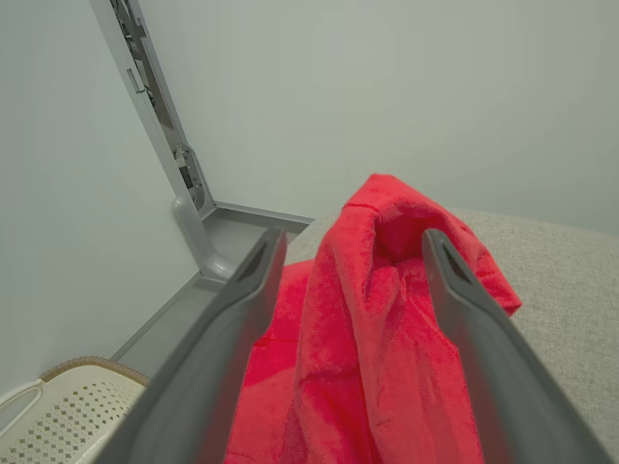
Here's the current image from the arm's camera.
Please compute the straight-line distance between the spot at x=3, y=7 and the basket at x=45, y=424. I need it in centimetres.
52 cm
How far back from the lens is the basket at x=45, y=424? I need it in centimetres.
48 cm
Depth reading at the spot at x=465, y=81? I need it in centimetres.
47 cm
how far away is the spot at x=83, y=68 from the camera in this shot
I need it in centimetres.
43 cm
